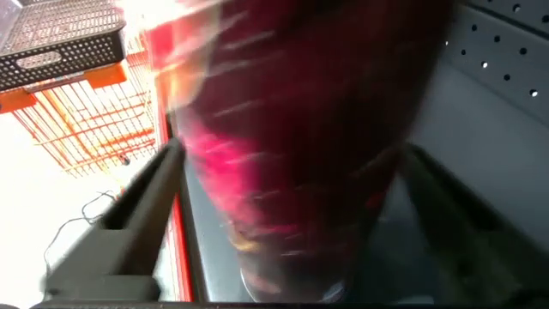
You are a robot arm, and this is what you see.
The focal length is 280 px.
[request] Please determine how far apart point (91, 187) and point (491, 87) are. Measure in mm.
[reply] 1558 mm or so.
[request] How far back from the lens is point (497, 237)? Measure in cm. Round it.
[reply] Roughly 7 cm.
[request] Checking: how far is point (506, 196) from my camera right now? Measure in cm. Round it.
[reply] 21 cm.
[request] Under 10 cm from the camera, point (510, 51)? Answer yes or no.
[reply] no
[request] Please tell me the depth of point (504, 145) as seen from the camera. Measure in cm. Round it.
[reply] 24 cm from the camera.
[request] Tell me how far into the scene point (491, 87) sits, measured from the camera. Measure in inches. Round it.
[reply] Point (491, 87) sits about 11 in away.
